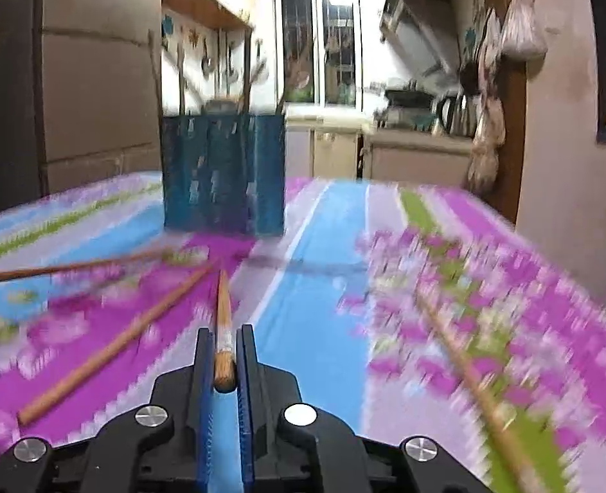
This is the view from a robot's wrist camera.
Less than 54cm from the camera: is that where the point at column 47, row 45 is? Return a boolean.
False
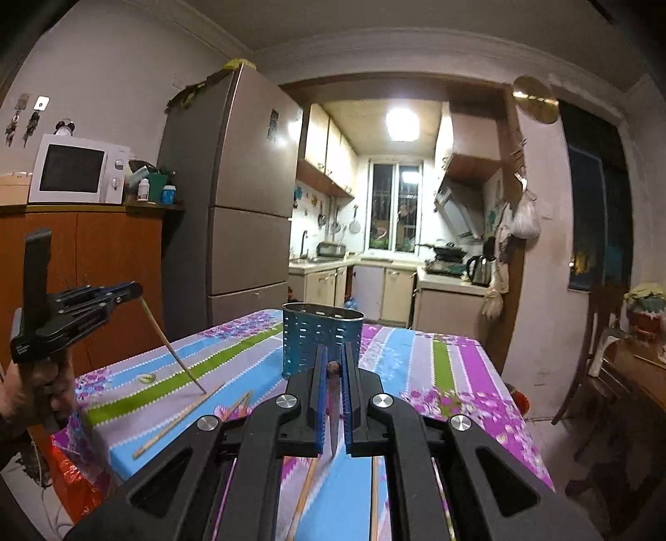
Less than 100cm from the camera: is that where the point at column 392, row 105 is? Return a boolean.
False
